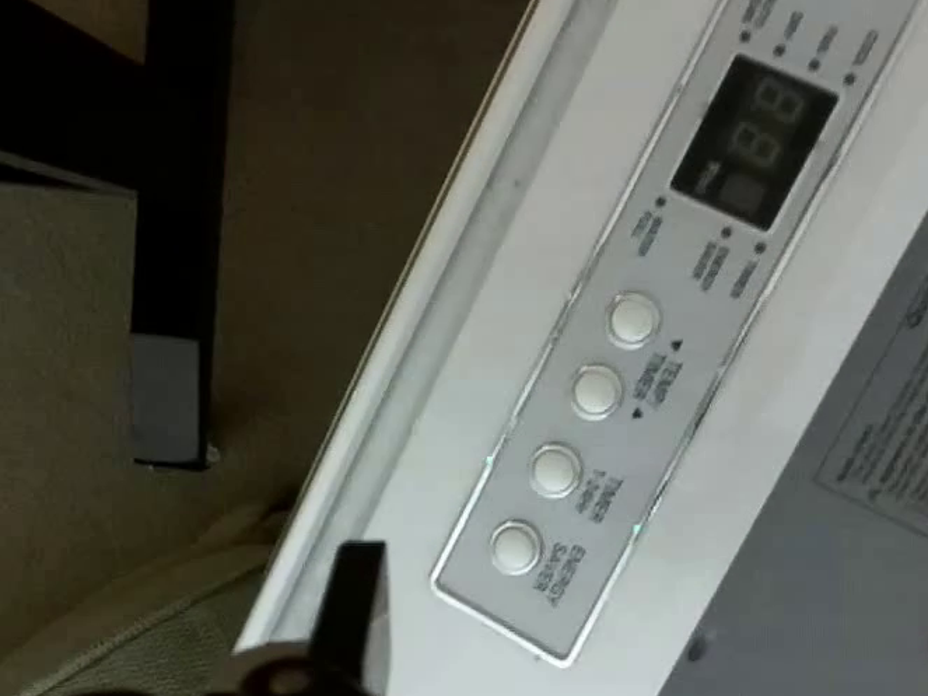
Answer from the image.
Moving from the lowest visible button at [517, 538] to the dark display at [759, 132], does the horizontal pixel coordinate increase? Yes
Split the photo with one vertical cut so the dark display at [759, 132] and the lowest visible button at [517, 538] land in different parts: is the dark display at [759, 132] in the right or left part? Right
